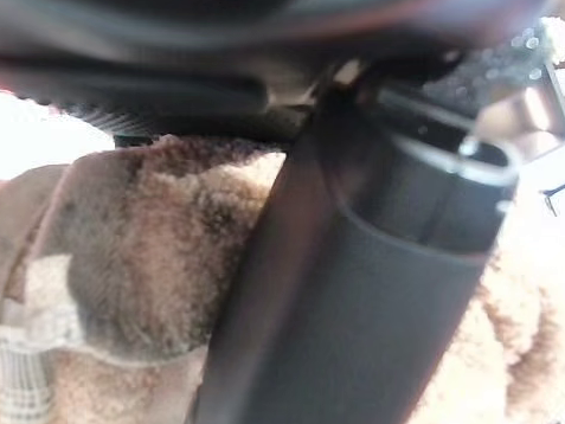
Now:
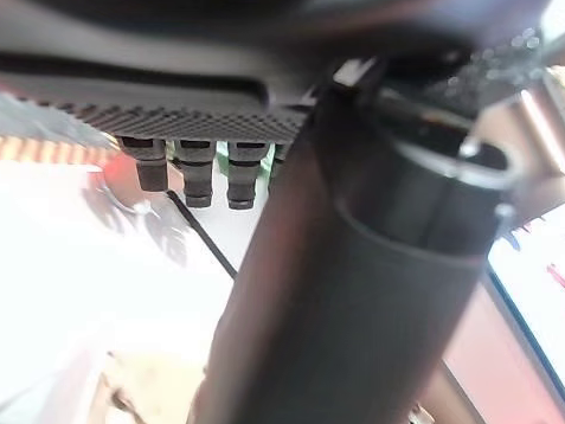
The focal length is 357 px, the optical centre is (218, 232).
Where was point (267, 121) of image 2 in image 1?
on the gripper
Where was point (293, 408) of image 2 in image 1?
on the gripper
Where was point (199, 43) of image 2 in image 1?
on the gripper
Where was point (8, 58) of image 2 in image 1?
on the gripper
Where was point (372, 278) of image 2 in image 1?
on the gripper
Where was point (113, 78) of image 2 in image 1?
on the gripper
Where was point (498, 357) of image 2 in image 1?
hidden
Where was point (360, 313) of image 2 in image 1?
on the gripper
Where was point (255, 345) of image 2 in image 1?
on the gripper
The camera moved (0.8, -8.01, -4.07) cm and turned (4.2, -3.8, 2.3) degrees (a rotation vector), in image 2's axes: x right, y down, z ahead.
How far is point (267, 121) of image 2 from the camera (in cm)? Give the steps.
In image 1: it moves with the camera, so can't triangulate
Depth ~ 6.7 cm
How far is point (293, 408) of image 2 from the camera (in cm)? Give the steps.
In image 1: it moves with the camera, so can't triangulate
Depth ~ 6.1 cm
